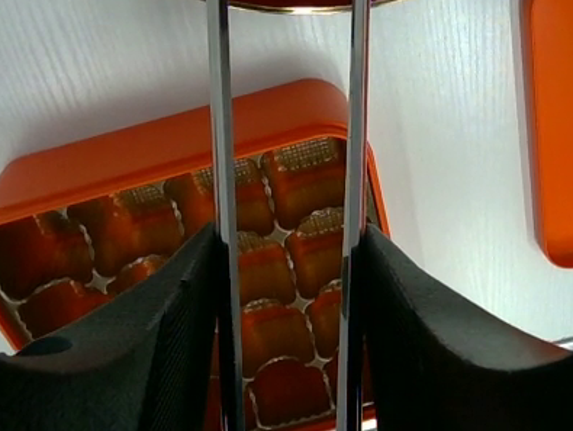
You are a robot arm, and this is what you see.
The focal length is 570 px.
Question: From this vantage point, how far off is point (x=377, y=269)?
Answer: Roughly 113 mm

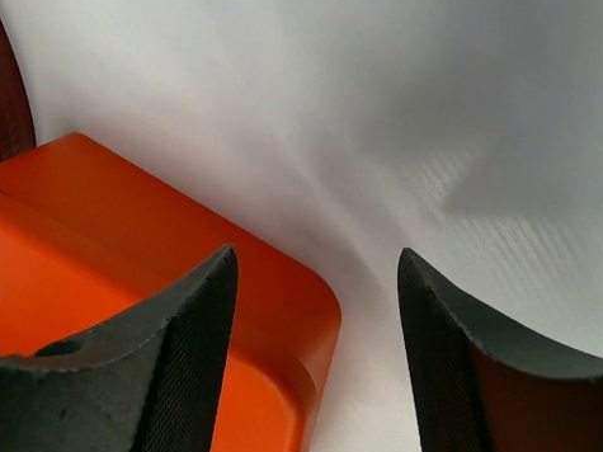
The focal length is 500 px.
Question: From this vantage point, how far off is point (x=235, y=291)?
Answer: Roughly 139 mm

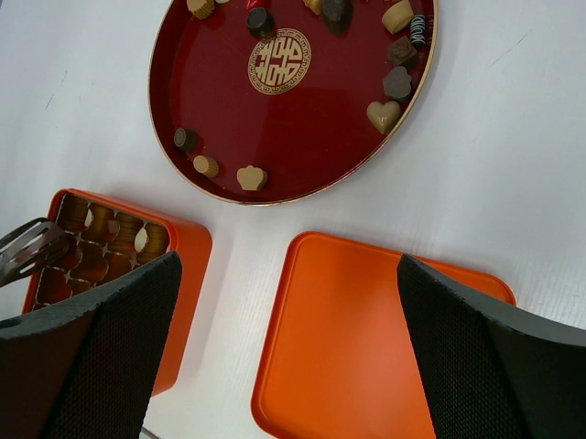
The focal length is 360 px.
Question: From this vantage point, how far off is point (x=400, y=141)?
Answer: Roughly 308 mm

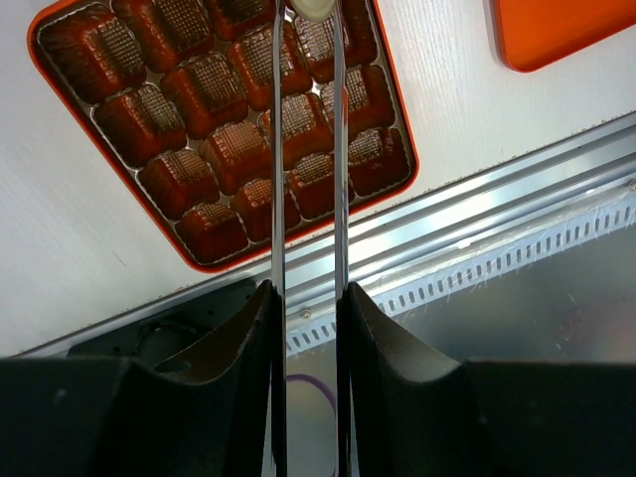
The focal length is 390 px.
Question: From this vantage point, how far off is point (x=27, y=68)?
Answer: Roughly 250 mm

